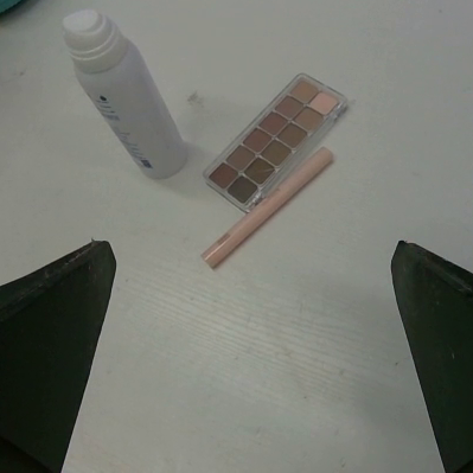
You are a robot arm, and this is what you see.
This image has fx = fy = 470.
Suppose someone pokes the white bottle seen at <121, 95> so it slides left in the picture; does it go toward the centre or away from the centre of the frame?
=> away from the centre
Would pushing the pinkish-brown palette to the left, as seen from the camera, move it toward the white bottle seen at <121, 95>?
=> yes
